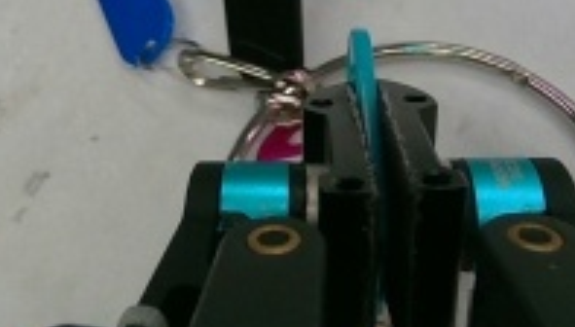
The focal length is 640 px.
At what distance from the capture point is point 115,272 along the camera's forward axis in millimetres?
161

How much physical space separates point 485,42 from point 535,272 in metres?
0.095

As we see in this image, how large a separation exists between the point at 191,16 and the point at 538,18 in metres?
0.094

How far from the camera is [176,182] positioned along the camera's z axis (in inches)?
6.46

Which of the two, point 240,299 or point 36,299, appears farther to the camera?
point 36,299

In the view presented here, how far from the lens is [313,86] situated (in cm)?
15.4

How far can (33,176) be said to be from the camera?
0.596 ft

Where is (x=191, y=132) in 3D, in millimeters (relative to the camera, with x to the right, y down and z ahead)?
(-25, -8, 168)

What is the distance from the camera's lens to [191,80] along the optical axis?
0.567ft

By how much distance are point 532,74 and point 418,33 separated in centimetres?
2.9

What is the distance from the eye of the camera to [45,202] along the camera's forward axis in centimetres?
17.7

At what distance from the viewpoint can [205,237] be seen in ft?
0.267

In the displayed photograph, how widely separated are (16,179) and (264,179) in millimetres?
122

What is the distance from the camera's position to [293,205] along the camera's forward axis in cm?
8.5

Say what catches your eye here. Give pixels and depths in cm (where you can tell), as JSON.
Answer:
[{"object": "blue tag", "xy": [132, 1], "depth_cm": 18.2}, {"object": "teal tag", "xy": [363, 59]}, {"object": "metal ring", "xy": [556, 94]}]

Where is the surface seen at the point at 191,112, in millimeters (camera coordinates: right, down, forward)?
(-26, -14, 170)

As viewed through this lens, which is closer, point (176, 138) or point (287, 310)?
point (287, 310)
